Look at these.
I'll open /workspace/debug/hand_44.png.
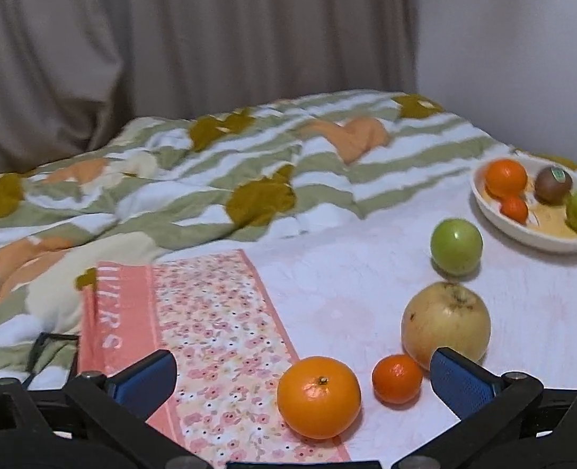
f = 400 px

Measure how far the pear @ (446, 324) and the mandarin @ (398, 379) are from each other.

5.2 cm.

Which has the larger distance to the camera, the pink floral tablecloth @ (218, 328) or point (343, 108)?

Point (343, 108).

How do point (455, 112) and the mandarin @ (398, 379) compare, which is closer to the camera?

The mandarin @ (398, 379).

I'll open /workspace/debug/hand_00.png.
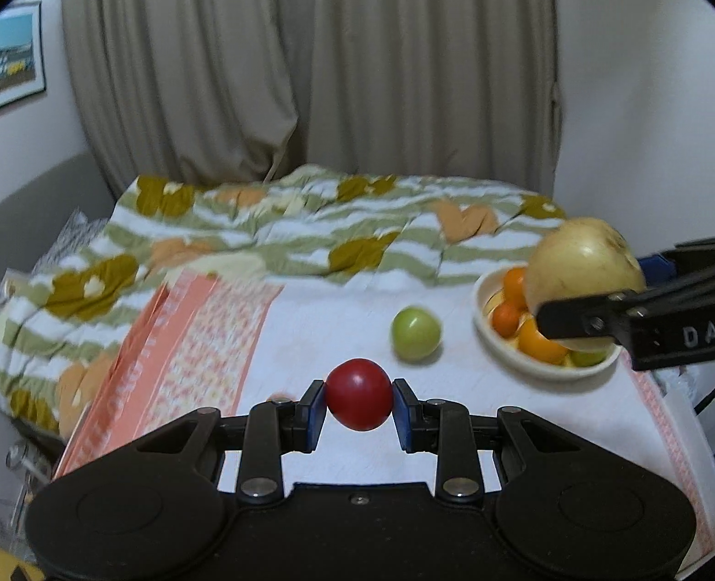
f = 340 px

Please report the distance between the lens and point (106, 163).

125.8 cm.

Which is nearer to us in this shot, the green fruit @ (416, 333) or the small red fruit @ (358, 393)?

The small red fruit.

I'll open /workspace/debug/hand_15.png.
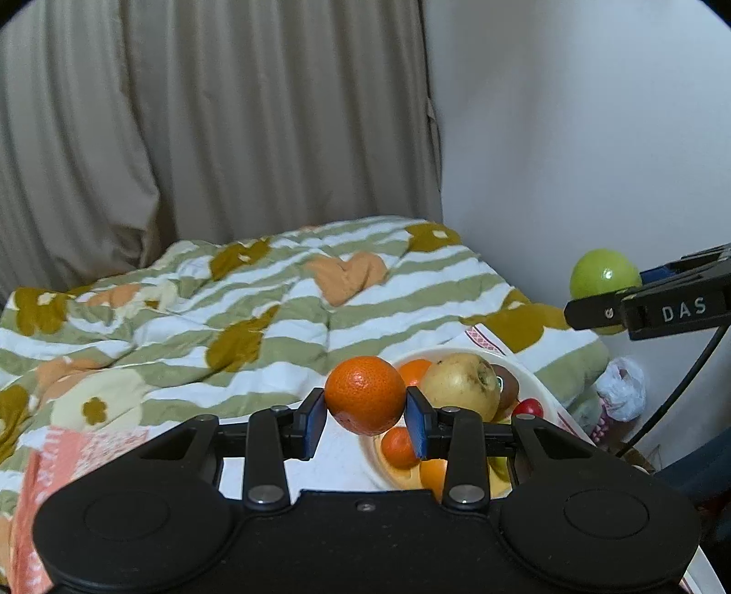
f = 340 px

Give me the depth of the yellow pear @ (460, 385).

25.4 cm.

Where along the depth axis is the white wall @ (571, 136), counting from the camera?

63.5 cm.

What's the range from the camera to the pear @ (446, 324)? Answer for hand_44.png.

25.9 cm.

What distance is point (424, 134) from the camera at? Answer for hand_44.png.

102.9 cm.

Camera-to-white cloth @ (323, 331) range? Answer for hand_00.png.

40.7 cm.

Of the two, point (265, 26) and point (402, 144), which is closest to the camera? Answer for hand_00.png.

Point (265, 26).

